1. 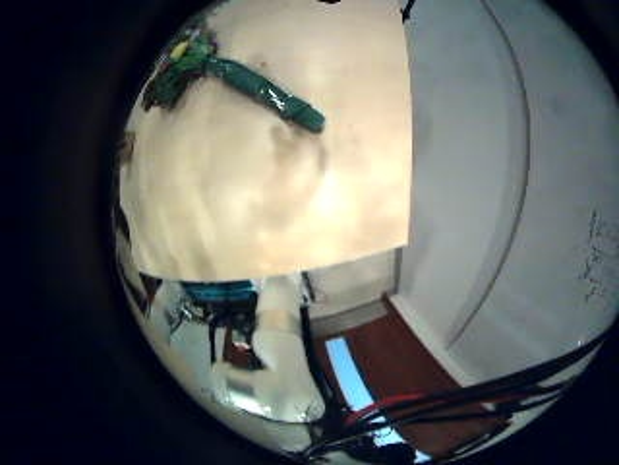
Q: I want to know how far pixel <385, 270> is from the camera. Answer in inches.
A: I'd say 59.2 inches.
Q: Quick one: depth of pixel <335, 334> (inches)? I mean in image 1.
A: That's 47.6 inches.
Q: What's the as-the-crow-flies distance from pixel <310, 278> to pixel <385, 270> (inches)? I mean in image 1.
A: Approximately 30.9 inches.
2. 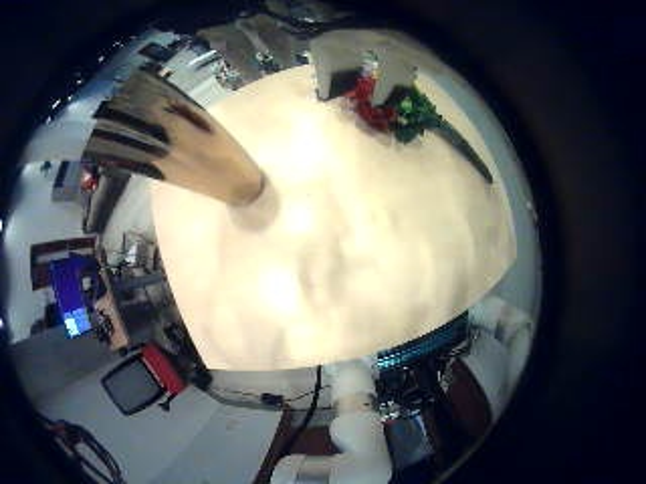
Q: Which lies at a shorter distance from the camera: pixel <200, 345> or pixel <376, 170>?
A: Pixel <376, 170> is closer to the camera.
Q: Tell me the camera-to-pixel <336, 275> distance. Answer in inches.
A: I'd estimate 11.0 inches.
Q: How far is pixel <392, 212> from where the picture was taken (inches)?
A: It's about 8.8 inches away.
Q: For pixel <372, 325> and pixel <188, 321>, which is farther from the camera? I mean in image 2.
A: Probably pixel <188, 321>.
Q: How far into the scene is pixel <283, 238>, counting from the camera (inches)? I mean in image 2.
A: It's roughly 11.9 inches from the lens.
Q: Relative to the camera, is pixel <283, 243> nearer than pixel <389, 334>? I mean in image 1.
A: Yes.
